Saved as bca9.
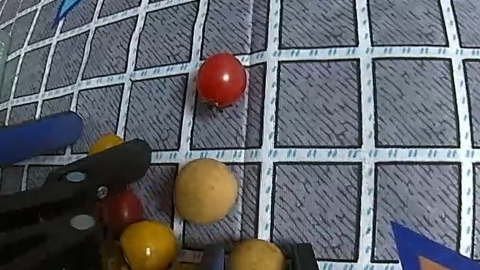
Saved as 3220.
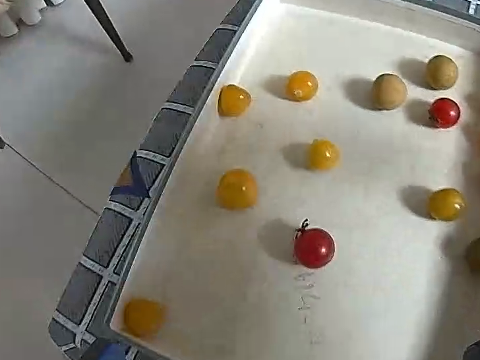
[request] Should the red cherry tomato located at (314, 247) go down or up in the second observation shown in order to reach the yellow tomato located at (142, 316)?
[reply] down
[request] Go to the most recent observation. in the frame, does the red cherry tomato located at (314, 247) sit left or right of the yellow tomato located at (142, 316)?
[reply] right
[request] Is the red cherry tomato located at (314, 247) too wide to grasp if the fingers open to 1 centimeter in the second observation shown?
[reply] yes
